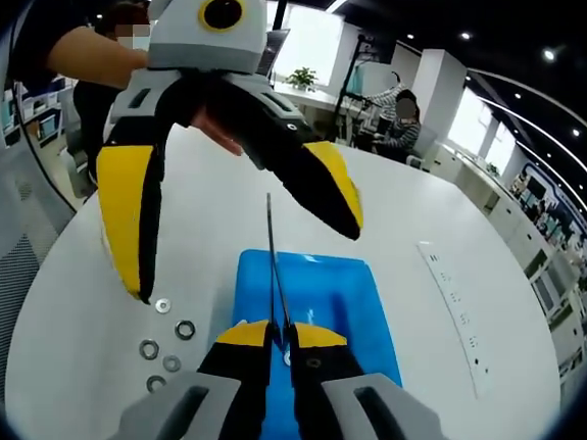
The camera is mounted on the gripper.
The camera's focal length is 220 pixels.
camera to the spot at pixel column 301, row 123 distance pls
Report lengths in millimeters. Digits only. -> 106
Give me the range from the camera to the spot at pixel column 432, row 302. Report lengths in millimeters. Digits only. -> 242
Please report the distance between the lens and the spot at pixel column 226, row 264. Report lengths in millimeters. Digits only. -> 221
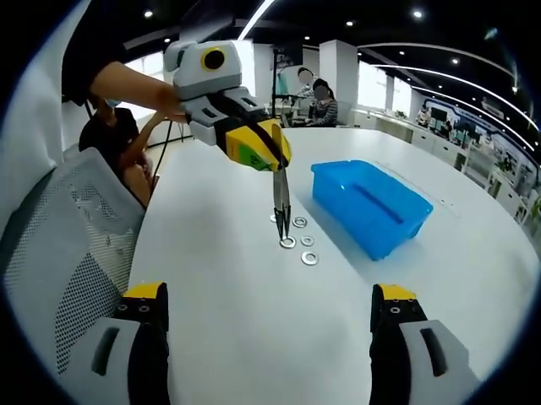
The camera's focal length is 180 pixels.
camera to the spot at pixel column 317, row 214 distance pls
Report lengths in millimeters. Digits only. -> 248
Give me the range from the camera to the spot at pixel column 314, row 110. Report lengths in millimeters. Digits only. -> 2099
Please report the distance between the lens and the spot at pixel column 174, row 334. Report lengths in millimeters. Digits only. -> 108
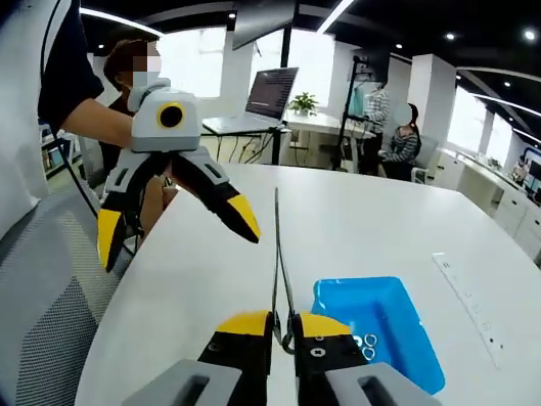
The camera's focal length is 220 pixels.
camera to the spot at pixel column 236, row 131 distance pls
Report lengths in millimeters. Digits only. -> 687
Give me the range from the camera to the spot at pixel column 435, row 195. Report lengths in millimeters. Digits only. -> 664
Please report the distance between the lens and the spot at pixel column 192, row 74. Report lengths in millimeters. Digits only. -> 3697
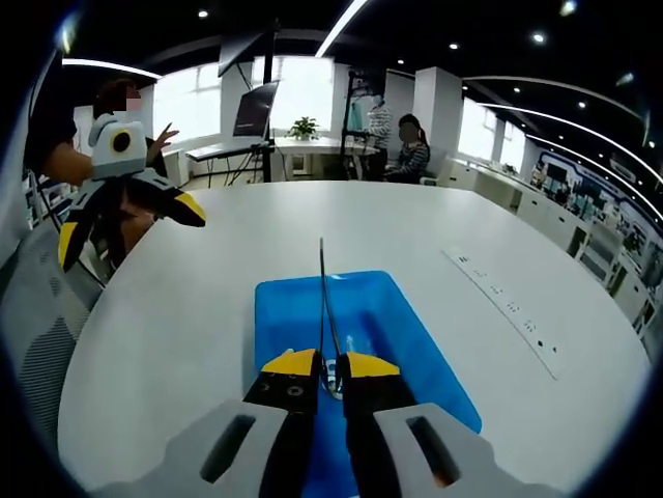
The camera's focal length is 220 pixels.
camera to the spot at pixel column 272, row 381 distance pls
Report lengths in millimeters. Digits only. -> 73
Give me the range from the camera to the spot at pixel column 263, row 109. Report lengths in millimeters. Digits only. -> 636
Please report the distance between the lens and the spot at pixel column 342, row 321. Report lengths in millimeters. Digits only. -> 211
